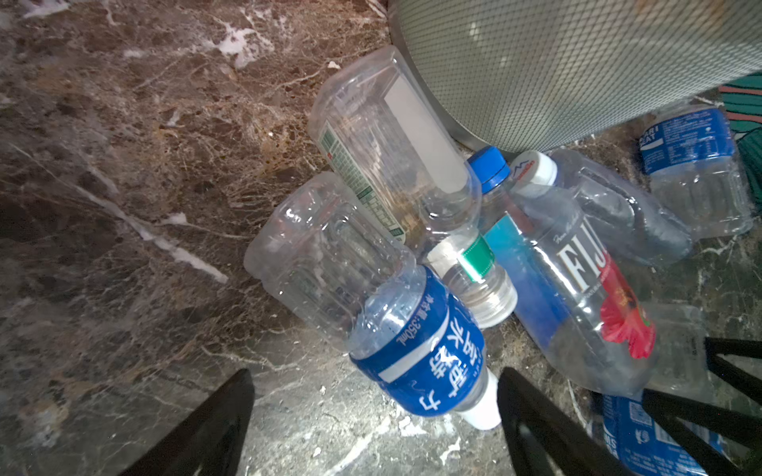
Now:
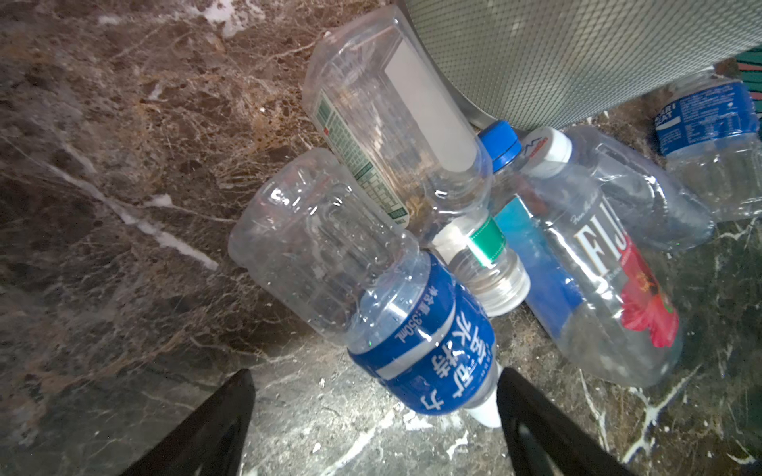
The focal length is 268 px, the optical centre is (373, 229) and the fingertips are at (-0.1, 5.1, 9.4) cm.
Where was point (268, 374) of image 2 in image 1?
[272, 382]
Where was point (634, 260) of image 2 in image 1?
[613, 276]
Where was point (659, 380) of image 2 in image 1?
[640, 390]
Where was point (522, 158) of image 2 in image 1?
[510, 180]
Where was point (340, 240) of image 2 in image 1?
[346, 254]
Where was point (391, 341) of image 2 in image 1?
[392, 344]
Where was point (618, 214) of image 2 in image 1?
[599, 233]
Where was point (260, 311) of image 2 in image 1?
[266, 322]
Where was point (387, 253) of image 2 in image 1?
[388, 265]
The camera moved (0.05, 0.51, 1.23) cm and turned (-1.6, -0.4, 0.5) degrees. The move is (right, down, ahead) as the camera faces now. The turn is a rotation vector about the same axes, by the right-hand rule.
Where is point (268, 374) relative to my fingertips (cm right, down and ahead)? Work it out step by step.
In image 1: (272, 382)
Lens distortion: small
Corrected for the turn = (272, 382) rotated by (1.6, 0.4, -0.5) degrees = (277, 373)
Parallax in x = 277 - 268 = 9 px, too small to triangulate
Estimated depth ≈ 14.4 cm
Right of the camera ≈ -5.7 cm
Down from the camera ≈ 7.3 cm
From the fingertips = (right, down, depth) - fingertips = (-5.7, 7.3, 14.4) - (-0.1, 5.1, 9.4) = (-5.6, 2.2, 5.0) cm
Between the fingers? no
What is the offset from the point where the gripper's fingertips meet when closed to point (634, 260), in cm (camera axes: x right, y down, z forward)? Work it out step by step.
In image 1: (613, 276)
Lens distortion: small
Corrected for the turn = (613, 276) rotated by (1.6, 0.4, -0.5) degrees = (616, 266)
Parallax in x = 616 - 634 = -18 px
Pixels from centre = 616 - 373 = 243 px
Depth = (focal length * move right - pixels from centre * move ahead) / parallax = (268 * 0.05 - 243 * 1.23) / (-18) = (13.4 - 298.89) / (-18) = -285.49 / (-18) = 15.9 cm
Right of the camera ≈ 15.6 cm
Down from the camera ≈ 1.7 cm
From the fingertips = (right, down, depth) - fingertips = (15.6, 1.7, 15.9) - (-0.1, 5.1, 9.4) = (15.7, -3.4, 6.5) cm
Between the fingers? no
